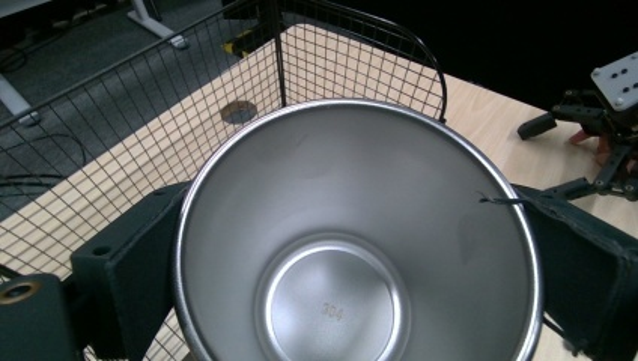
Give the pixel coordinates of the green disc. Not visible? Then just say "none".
none
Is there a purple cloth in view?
No.
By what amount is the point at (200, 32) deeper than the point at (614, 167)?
About 1.41 metres.
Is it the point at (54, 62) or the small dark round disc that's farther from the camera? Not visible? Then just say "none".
The point at (54, 62).
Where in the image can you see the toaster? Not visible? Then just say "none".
none
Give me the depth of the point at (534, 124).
About 0.40 metres.
